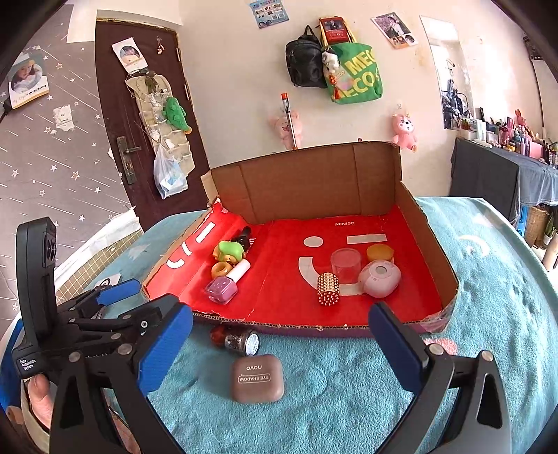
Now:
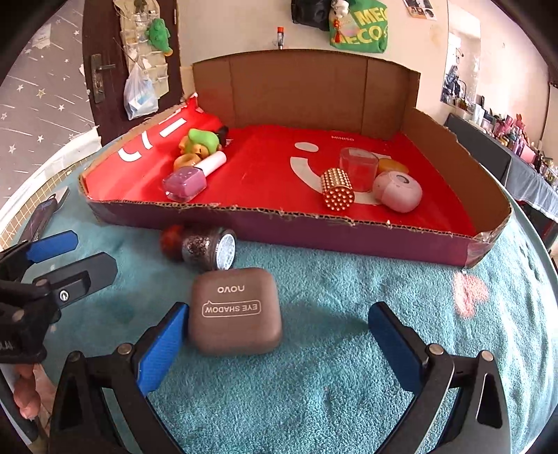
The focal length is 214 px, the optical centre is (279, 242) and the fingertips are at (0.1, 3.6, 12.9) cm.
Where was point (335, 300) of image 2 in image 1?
[320, 371]
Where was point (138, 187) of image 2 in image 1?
[187, 291]
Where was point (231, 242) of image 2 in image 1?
[255, 338]
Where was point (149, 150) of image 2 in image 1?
[190, 256]
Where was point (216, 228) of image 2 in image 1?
[244, 331]
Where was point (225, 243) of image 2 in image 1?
[251, 339]
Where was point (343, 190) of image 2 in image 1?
[330, 294]
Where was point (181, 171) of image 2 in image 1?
[218, 282]
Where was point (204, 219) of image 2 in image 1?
[237, 324]
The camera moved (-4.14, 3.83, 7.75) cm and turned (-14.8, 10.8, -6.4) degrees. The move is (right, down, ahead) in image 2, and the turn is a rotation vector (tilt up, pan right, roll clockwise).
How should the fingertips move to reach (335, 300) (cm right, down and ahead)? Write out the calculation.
In image 1: (320, 371)
Lens distortion: large, but it mostly cancels out here
Corrected for the turn = (320, 371) rotated by (14.8, -10.8, 6.4) degrees = (267, 305)
Parallax in x = 267 - 335 = -68 px
Pixels from centre = 267 - 279 = -12 px
Depth = (focal length * move right - pixels from centre * move ahead) / parallax = (214 * (-4.14) - (-12) * 7.75) / (-68) = (-885.96 - (-93)) / (-68) = -792.96 / (-68) = 11.7 cm
Right of the camera ≈ 3.2 cm
Down from the camera ≈ 3.3 cm
From the fingertips = (right, down, depth) - fingertips = (3.2, 3.3, 11.7) - (0.1, 3.6, 12.9) = (3.1, -0.3, -1.2) cm
Would closing now pinch that exact spot? maybe
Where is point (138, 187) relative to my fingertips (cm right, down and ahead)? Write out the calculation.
In image 1: (187, 291)
Lens distortion: too large to triangulate
Depth by eye ≈ 18.6 cm
Right of the camera ≈ -15.0 cm
Down from the camera ≈ -5.8 cm
From the fingertips = (right, down, depth) - fingertips = (-15.0, -5.8, 18.6) - (0.1, 3.6, 12.9) = (-15.1, -9.4, 5.7) cm
Would closing now pinch that exact spot? no
